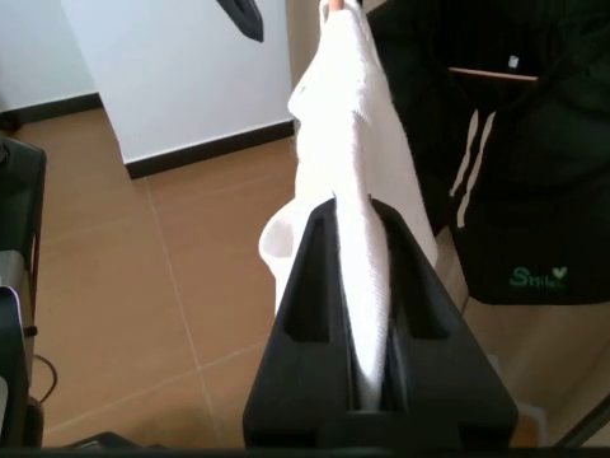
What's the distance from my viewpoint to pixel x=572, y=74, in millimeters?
485 millimeters
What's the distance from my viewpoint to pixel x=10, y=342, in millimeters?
374 millimeters
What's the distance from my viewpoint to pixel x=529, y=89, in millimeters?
510 millimeters
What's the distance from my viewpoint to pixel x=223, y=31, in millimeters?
1635 millimeters
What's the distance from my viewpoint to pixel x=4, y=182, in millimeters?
479 millimeters
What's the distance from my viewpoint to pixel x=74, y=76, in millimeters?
2146 millimeters
